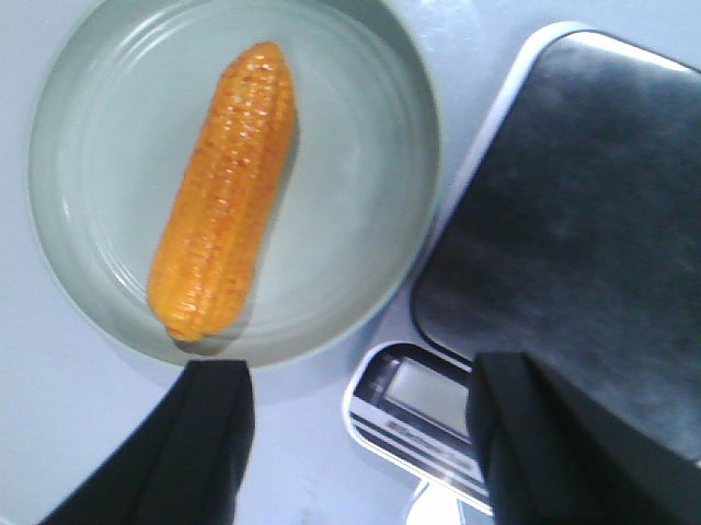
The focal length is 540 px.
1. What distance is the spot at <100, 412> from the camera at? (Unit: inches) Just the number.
11.2
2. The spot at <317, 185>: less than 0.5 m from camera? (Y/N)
Y
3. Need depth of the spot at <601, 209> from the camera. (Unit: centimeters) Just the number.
21.5
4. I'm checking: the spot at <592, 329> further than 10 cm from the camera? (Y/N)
Y
